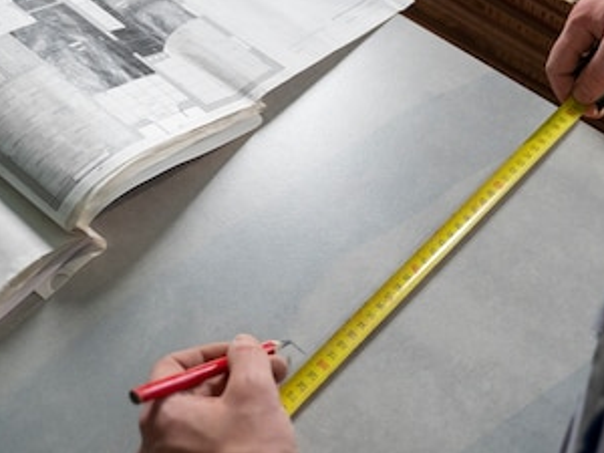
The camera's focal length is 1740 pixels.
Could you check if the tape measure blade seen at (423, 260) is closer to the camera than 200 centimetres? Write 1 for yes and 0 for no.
1
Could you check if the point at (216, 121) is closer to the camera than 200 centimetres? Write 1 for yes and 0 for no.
1
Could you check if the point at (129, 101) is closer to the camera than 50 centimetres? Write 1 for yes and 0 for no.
0
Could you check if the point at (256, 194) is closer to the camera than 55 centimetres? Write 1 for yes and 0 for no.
0
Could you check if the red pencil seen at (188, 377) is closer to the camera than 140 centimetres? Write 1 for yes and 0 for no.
1
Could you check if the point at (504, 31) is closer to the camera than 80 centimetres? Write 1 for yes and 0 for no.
0
